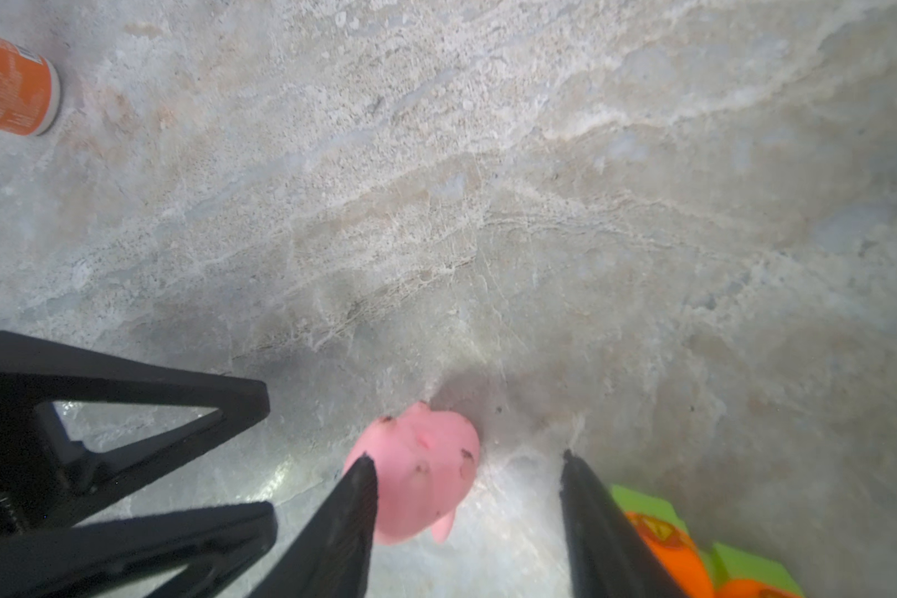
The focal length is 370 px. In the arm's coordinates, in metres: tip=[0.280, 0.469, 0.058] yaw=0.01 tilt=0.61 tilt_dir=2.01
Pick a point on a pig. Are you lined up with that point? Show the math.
Pig: at (420, 468)
Going straight down, the gripper lands at: (496, 425)
Error right in the picture ~ -0.016 m
Error up in the picture ~ -0.003 m
Picture right, in the arm's axes = (cos(yaw), sin(yaw)) = (cos(0.01), sin(0.01)) = (1.000, 0.010)
Picture up, in the arm's axes = (-sin(yaw), cos(yaw)) = (-0.010, 1.000)
Move = error right * picture right + error up * picture up = -0.016 * (1.000, 0.010) + (-0.003) * (-0.010, 1.000) = (-0.016, -0.003) m
Goal = tip + move = (0.280, 0.469) + (-0.016, -0.003) = (0.264, 0.466) m
Distance to move = sqrt((-0.016)**2 + (-0.003)**2) = 0.016 m
Lined up (within 0.02 m)? 0.016 < 0.02, so yes
